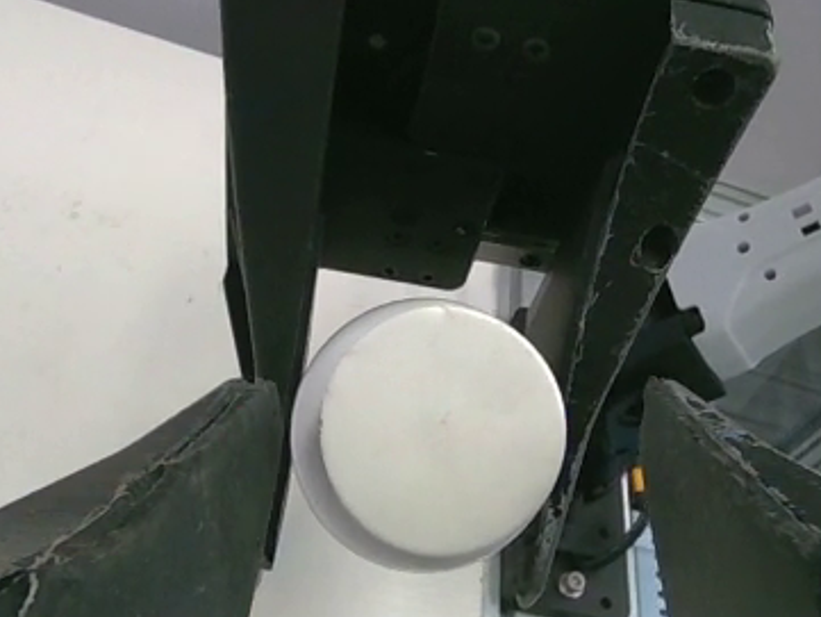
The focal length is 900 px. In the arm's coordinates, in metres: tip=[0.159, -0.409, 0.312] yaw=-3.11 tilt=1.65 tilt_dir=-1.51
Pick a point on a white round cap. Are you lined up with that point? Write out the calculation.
White round cap: at (426, 413)
Spot straight below the gripper: (456, 399)
Offset right in the image ≈ -0.006 m
Offset up in the image ≈ -0.008 m
Image right, in the arm's axes = (cos(yaw), sin(yaw)) = (cos(-3.11), sin(-3.11)) = (-1.000, -0.032)
Image up, in the arm's axes = (-sin(yaw), cos(yaw)) = (0.032, -1.000)
Move = offset right × image right + offset up × image up = -0.006 × (-1.000, -0.032) + (-0.008) × (0.032, -1.000) = (0.006, 0.008) m
Target = tip + move = (0.159, -0.409) + (0.006, 0.008) = (0.165, -0.401) m
Distance to move = √(0.006² + 0.008²) = 0.010 m
Lined up (within 0.02 m)? 0.010 < 0.02, so yes
